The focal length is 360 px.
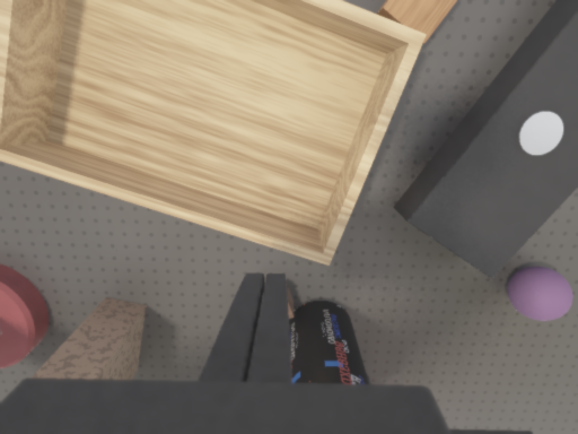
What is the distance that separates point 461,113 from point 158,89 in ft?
0.677

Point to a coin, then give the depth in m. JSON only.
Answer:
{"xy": [540, 132], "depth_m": 0.214}

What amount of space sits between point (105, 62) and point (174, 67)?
0.147 feet

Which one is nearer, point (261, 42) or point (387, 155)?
point (261, 42)

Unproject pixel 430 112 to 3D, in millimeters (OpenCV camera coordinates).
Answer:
(98, -72, 245)

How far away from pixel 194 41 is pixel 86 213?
5.83 inches

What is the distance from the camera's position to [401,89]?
195mm

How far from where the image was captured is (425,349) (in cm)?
30.5

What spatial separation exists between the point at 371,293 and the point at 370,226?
0.189ft

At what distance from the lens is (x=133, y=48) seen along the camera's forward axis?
22.9 centimetres

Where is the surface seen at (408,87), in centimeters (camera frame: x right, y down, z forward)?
(8.0, -8.7, 24.0)

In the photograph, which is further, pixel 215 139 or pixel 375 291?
pixel 375 291

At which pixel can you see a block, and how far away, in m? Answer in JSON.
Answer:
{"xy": [417, 14], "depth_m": 0.210}

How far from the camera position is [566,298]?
0.247m

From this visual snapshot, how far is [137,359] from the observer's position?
11.86 inches

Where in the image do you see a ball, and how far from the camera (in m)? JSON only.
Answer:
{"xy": [540, 293], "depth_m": 0.249}

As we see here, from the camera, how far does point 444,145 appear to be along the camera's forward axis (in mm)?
248

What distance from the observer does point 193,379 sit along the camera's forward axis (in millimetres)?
314

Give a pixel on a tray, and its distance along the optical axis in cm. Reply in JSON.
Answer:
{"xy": [207, 106], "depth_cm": 24.0}

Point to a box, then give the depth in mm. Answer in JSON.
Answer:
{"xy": [101, 345], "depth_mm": 239}

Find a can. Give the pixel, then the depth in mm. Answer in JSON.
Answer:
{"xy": [324, 345], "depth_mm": 232}

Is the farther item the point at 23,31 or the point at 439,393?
the point at 439,393

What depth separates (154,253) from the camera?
10.90 inches
